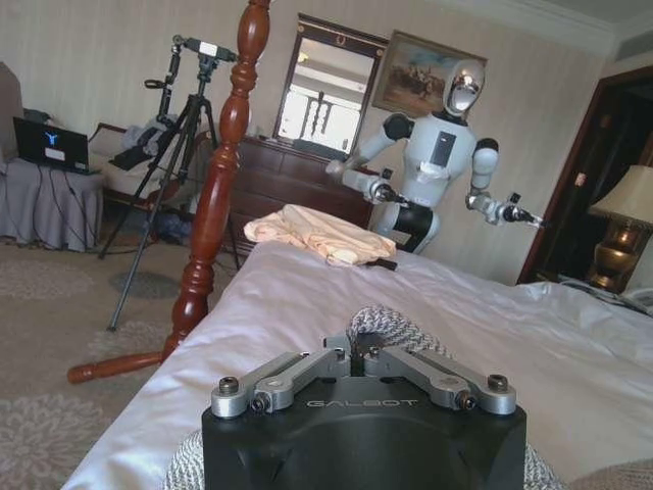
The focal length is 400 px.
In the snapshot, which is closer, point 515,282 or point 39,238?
point 39,238

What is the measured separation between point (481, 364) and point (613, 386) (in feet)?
1.098

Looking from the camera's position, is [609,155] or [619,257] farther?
[609,155]

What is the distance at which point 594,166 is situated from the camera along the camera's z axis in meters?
3.329

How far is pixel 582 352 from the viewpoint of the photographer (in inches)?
40.40

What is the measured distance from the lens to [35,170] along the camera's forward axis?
2125mm

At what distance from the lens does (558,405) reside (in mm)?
703

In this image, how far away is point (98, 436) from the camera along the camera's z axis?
1.102m

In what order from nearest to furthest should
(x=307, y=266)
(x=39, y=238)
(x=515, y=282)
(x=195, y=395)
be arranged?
(x=195, y=395) → (x=307, y=266) → (x=39, y=238) → (x=515, y=282)

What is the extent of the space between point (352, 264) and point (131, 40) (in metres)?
3.130

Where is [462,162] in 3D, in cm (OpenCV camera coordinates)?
(57.8, -37.7, 173.3)

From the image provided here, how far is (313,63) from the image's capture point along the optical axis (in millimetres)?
3234

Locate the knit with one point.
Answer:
(383, 321)

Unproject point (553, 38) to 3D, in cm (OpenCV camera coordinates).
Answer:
(183.0, -172.5, 325.0)

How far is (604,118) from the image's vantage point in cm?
325.0

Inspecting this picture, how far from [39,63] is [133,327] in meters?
2.857

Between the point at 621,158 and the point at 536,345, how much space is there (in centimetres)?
306.1

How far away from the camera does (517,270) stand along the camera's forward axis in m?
3.691
